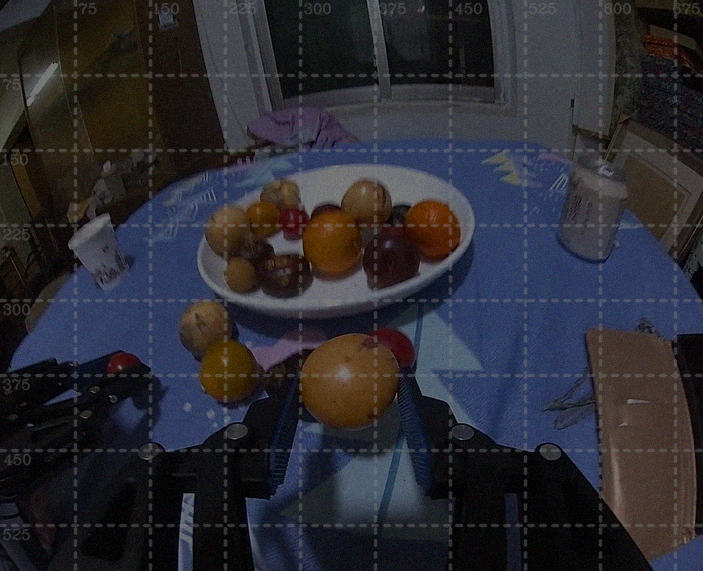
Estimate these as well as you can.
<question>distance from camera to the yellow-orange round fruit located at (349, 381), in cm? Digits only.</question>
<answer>10.6</answer>
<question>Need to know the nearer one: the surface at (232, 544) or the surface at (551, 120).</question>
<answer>surface at (232, 544)</answer>
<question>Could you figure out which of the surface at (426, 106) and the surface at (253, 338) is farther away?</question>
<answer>surface at (426, 106)</answer>
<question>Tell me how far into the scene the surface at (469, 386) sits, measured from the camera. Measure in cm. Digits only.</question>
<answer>16.3</answer>
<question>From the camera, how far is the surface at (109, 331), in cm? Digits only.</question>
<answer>24.5</answer>
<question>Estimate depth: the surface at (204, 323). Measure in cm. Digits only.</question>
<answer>19.2</answer>
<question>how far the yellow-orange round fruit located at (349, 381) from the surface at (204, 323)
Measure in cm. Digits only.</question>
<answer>13.3</answer>
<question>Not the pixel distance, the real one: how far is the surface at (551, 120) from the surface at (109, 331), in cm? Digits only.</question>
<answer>159.3</answer>
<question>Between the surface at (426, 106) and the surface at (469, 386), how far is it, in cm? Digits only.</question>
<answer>130.9</answer>
